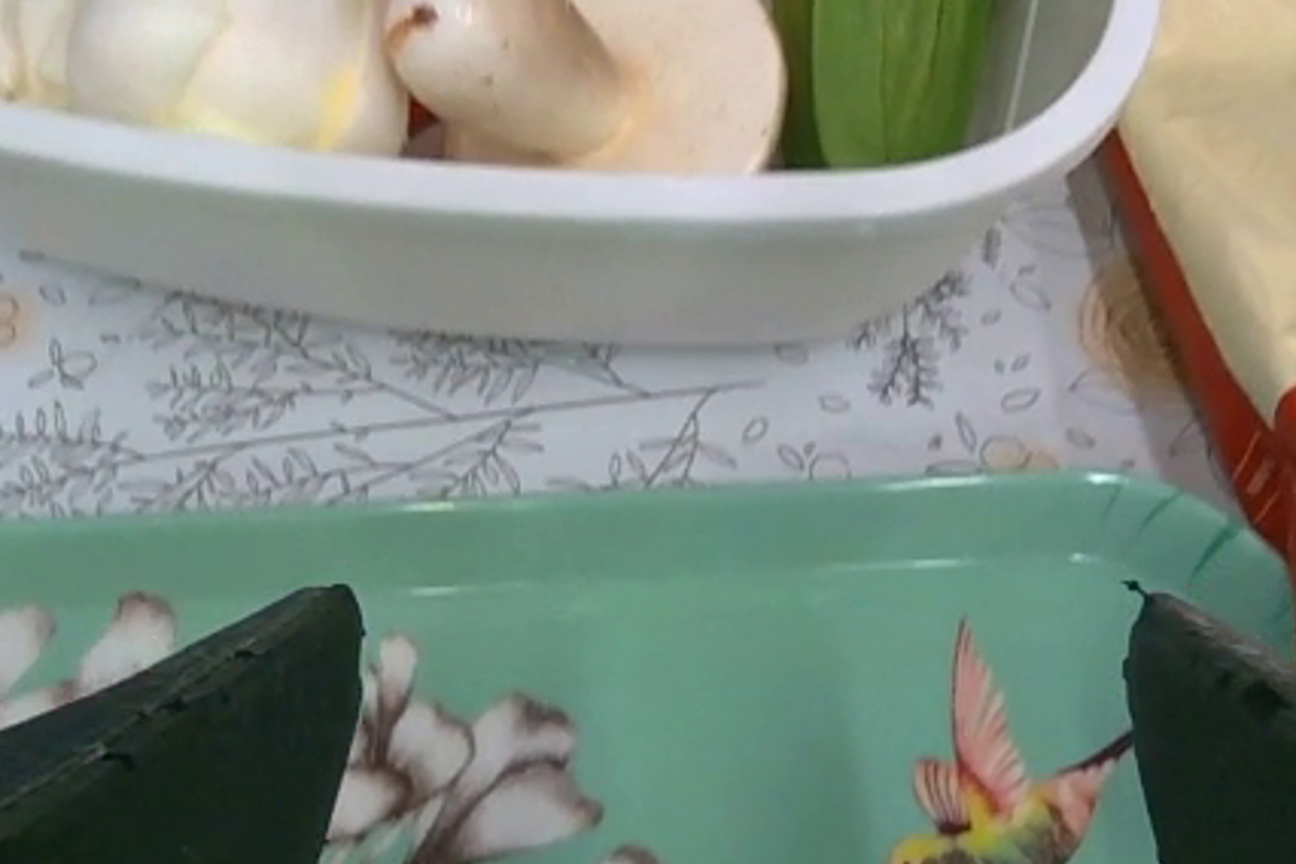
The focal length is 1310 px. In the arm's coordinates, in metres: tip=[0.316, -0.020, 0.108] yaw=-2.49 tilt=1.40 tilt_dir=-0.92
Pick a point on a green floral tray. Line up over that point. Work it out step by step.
Green floral tray: pixel (676, 670)
Spot straight below the gripper: (712, 831)
Offset right in the image ≈ -0.008 m
Offset up in the image ≈ 0.030 m
Image right, in the arm's axes = (cos(yaw), sin(yaw)) = (cos(-2.49), sin(-2.49)) = (-0.795, -0.606)
Image up, in the arm's axes = (-sin(yaw), cos(yaw)) = (0.606, -0.795)
Move = offset right × image right + offset up × image up = -0.008 × (-0.795, -0.606) + 0.030 × (0.606, -0.795) = (0.025, -0.019) m
Goal = tip + move = (0.316, -0.020) + (0.025, -0.019) = (0.341, -0.039) m
Distance to move = √(0.025² + (-0.019)²) = 0.031 m
Lined up before the move (within 0.02 m)? 0.031 ≥ 0.02, so no
